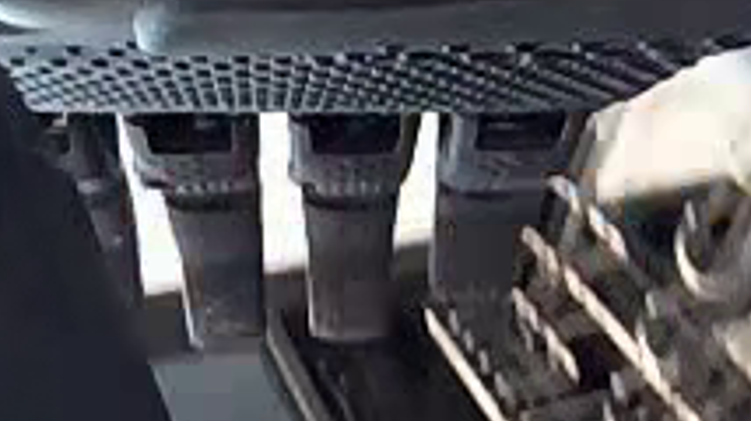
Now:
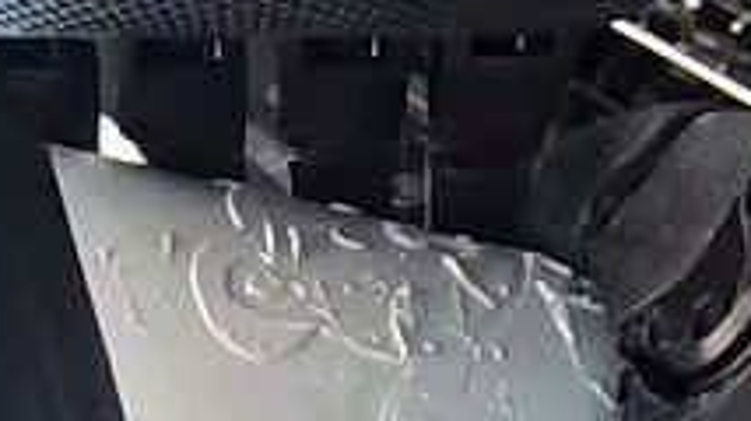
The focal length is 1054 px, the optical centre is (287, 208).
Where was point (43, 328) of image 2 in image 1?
on the gripper
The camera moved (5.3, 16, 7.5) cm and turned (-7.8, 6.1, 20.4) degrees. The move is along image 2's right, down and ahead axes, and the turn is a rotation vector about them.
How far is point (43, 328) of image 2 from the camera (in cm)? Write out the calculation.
Match in image 1: it moves with the camera, so can't triangulate
Depth by eye ≈ 6.3 cm
